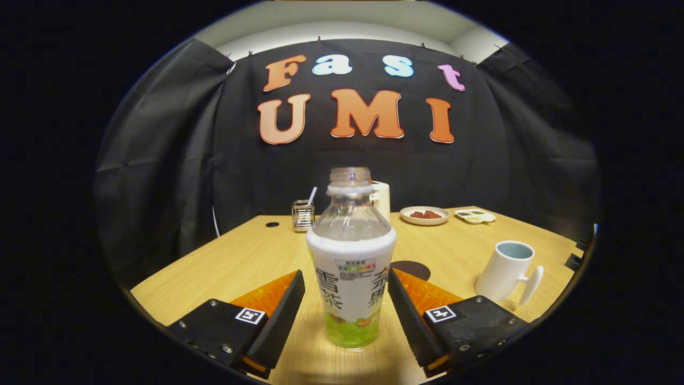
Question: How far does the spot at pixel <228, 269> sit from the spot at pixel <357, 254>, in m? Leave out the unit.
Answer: 0.334

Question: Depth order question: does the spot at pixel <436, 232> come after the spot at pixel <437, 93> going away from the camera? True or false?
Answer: False

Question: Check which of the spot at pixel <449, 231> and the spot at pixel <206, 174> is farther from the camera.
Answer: spot at pixel <206, 174>

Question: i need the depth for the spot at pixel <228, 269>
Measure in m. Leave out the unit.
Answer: 0.277

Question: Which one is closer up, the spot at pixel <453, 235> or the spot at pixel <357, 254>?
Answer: spot at pixel <357, 254>

